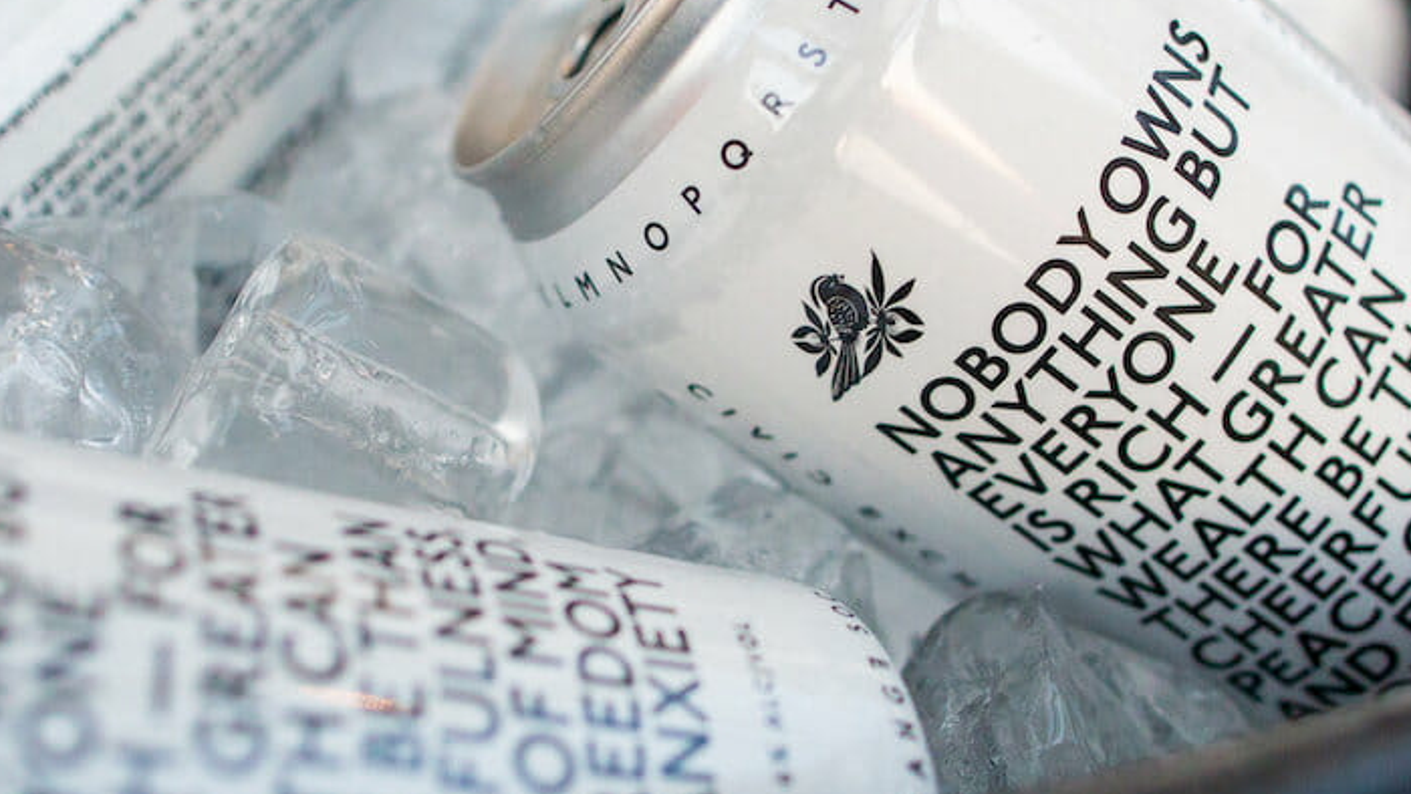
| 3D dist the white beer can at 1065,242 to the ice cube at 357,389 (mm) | 73 |
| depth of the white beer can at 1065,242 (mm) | 199 |
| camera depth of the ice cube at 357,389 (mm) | 227 |
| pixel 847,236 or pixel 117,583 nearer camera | pixel 117,583 |
